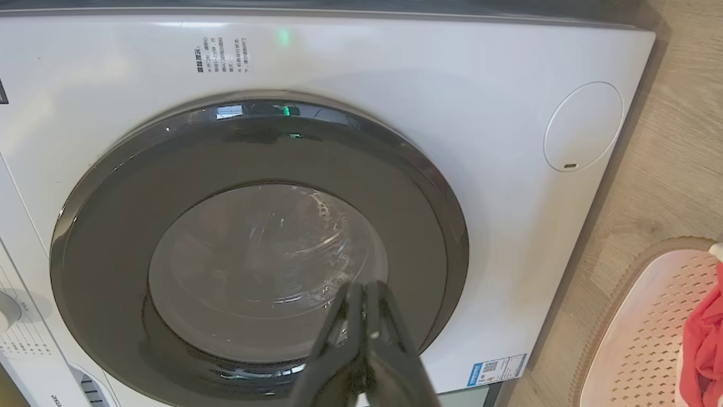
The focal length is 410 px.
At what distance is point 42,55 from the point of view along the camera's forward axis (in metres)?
0.37

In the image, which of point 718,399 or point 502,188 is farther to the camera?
point 502,188

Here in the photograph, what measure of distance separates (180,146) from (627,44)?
50.0cm

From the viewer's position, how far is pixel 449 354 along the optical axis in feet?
2.20

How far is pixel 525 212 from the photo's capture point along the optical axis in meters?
0.56

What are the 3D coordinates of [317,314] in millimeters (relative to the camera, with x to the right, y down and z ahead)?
(-65, 163, 593)

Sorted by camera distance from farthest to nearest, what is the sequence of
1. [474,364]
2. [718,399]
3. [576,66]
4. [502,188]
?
[474,364] > [502,188] > [576,66] > [718,399]

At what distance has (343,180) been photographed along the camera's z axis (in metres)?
0.45

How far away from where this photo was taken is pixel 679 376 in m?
0.42

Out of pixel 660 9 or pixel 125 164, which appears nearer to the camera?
pixel 125 164

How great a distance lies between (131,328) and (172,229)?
5.56 inches

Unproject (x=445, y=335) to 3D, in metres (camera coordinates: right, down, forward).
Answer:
(0.134, 0.211, 0.645)

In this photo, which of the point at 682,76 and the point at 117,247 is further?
the point at 682,76

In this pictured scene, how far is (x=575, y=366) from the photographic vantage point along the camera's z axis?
66.1cm

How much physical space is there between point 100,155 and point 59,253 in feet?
0.36

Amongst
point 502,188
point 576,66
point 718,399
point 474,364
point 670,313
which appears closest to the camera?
point 718,399

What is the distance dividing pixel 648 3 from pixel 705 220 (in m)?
0.27

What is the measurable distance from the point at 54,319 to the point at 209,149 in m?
0.32

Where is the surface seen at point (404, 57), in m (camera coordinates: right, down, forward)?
(0.044, -0.148, 0.428)

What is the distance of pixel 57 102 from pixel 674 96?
667 mm

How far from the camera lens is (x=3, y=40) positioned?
0.35 meters

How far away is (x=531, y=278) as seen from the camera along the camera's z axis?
0.62 m

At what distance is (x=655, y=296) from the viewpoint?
0.40m
